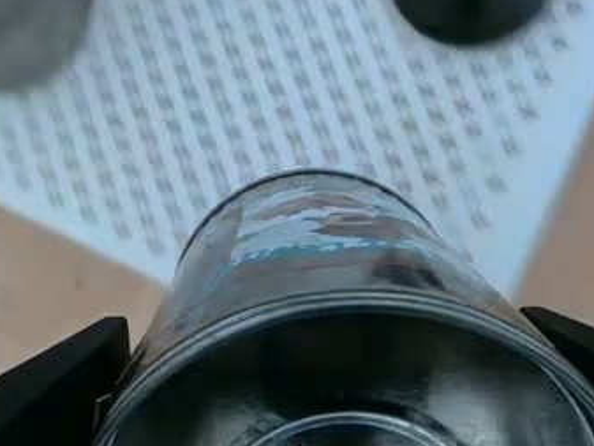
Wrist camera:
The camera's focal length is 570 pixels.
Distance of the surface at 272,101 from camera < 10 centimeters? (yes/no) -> no
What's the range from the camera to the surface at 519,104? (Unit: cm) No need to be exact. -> Roughly 23 centimeters.
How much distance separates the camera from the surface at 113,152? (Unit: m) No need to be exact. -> Roughly 0.23 meters from the viewpoint.
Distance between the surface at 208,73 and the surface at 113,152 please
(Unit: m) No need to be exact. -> About 0.05 meters apart.
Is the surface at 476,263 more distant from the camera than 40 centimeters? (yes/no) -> no
